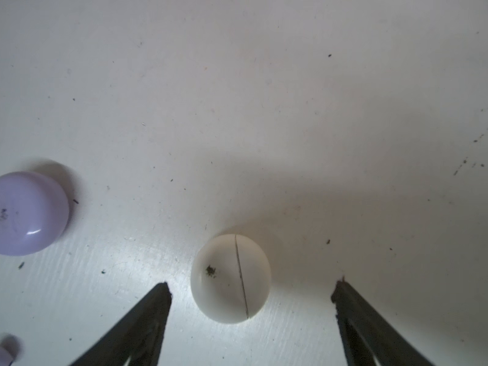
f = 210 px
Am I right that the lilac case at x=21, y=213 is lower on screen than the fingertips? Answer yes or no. No.
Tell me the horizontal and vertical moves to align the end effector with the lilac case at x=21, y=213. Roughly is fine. 13 cm left, 2 cm up.
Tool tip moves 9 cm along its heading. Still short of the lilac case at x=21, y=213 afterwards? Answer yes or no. No.
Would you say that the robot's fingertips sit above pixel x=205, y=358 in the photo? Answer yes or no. Yes.
